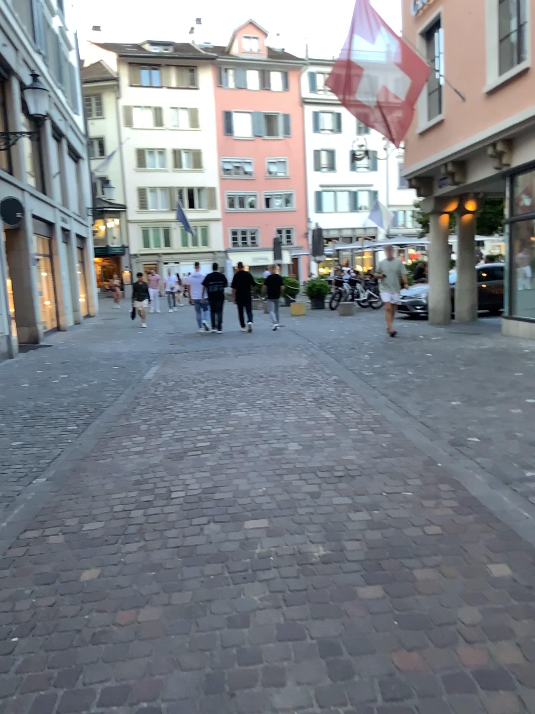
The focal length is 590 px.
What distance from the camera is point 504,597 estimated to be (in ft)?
7.51

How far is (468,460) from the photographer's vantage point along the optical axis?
388 cm

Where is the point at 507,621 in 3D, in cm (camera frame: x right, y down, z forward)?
(87, 98, 213)

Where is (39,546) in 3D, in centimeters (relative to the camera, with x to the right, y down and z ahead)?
(-116, 101, 302)

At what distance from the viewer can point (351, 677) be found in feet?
6.12

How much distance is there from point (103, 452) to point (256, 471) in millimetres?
1390

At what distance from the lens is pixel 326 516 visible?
10.3 ft

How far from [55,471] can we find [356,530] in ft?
7.64

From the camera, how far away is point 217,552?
279 centimetres

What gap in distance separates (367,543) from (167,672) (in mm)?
1174

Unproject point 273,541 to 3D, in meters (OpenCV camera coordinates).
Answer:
(0.03, 0.93, 2.88)

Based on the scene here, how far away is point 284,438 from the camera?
4609mm

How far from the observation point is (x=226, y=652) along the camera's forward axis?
2.04m

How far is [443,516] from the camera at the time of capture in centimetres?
306

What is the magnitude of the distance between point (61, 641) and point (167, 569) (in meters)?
0.59

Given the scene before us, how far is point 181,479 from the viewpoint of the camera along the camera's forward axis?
3.83 m
